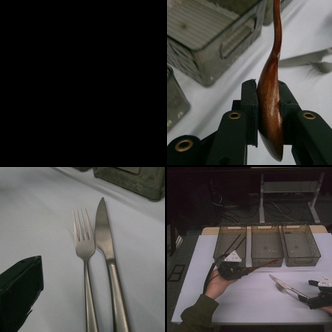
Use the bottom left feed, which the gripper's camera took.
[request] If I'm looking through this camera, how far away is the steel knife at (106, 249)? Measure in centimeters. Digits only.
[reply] 17
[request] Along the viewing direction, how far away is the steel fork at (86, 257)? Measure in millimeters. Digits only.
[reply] 167
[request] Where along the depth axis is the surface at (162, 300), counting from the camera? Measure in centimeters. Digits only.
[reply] 12
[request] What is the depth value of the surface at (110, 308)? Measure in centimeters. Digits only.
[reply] 13
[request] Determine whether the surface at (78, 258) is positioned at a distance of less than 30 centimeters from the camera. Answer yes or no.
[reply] Yes
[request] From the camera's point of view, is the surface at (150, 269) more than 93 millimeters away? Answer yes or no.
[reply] Yes
